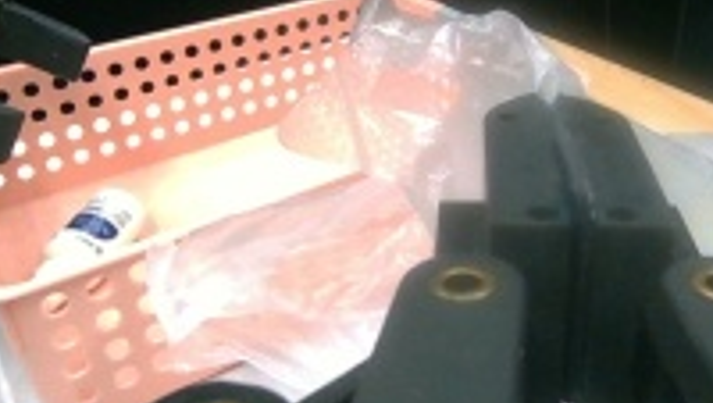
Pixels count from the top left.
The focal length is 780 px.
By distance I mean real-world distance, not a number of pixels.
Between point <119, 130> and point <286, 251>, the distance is 20 cm.
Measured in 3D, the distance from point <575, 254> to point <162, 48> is 43 cm.
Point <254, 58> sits 51 cm from the camera.
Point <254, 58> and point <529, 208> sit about 45 cm from each other.
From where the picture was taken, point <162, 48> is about 48 cm away.
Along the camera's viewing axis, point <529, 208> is 8 cm out.
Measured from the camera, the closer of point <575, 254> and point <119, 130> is point <575, 254>.
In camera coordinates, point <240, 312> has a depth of 34 cm.
